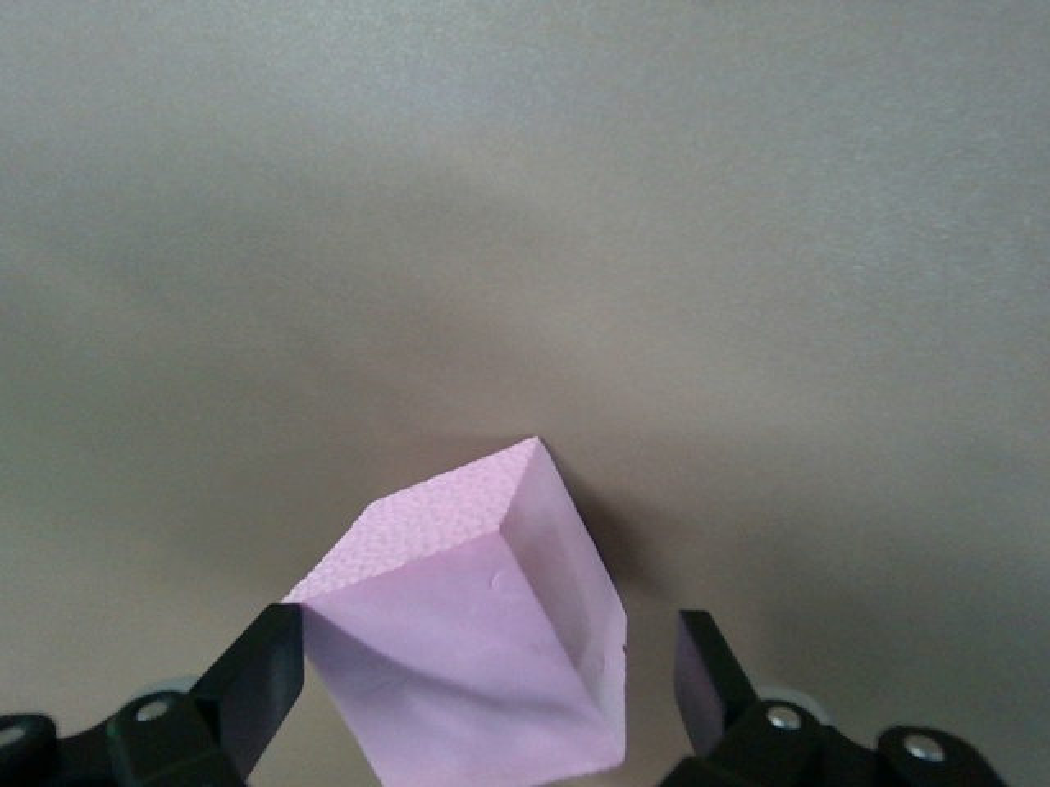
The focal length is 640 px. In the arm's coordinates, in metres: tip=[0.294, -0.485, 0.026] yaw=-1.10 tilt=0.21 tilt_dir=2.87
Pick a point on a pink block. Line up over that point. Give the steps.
Pink block: at (476, 658)
Spot straight below the gripper: (490, 640)
Offset right in the picture: about 0.003 m
Offset up in the picture: about 0.012 m (as if seen from straight overhead; perspective puts the point's pixel below the landing spot)
Picture right, in the arm's axes = (cos(yaw), sin(yaw)) = (cos(-1.10), sin(-1.10)) = (0.454, -0.891)
Picture up, in the arm's axes = (-sin(yaw), cos(yaw)) = (0.891, 0.454)
Move = offset right * picture right + offset up * picture up = 0.003 * (0.454, -0.891) + 0.012 * (0.891, 0.454) = (0.012, 0.003) m
Goal = tip + move = (0.294, -0.485) + (0.012, 0.003) = (0.306, -0.482) m
Distance to move = sqrt(0.012^2 + 0.003^2) = 0.012 m
Lined up to begin with (within 0.02 m)? 0.012 < 0.02, so yes
